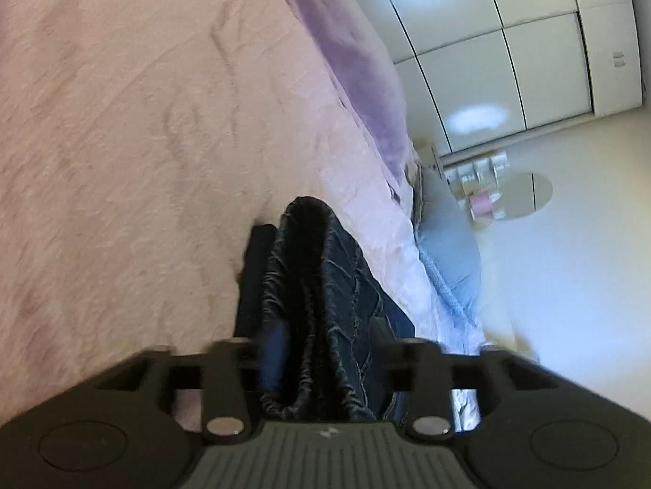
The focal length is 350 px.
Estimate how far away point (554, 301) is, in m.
1.474
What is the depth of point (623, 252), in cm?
142.1
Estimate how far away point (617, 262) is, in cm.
140.7
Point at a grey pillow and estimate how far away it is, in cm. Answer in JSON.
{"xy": [446, 244], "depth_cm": 94.5}
